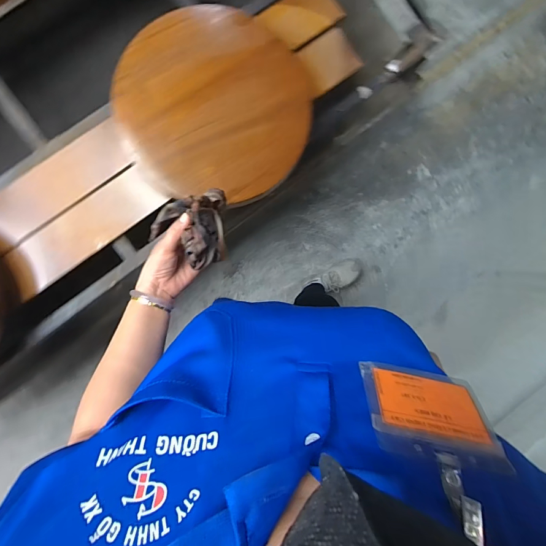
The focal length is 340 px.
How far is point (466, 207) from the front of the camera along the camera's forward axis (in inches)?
60.12

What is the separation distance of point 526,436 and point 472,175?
1.10 meters

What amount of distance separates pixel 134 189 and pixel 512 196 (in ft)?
5.32

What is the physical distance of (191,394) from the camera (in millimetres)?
264

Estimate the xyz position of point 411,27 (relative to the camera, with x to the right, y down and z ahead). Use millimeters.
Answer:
(358, -632, 880)

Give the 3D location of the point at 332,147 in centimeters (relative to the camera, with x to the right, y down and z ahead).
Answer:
(24.9, -52.2, 142.1)

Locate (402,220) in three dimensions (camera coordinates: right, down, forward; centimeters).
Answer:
(57.4, -23.3, 151.9)

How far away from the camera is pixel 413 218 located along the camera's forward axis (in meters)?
1.53

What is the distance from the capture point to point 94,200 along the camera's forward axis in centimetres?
77.9

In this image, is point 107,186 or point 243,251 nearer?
point 107,186

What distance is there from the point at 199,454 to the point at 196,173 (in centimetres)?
66.0

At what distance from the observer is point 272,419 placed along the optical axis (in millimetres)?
255

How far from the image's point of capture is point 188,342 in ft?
1.00

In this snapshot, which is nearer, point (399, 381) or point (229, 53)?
point (399, 381)

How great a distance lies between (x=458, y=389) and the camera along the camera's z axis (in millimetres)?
293

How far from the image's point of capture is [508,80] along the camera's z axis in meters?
1.52

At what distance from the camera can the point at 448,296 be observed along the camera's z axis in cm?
154.0

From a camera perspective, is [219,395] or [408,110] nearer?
[219,395]

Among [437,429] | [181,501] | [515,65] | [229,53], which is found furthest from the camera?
[515,65]

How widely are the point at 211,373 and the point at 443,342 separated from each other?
1333 millimetres

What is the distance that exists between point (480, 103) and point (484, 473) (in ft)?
5.75

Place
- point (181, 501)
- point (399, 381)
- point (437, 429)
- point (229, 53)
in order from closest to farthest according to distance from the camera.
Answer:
point (181, 501) < point (437, 429) < point (399, 381) < point (229, 53)

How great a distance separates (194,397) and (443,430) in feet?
0.62
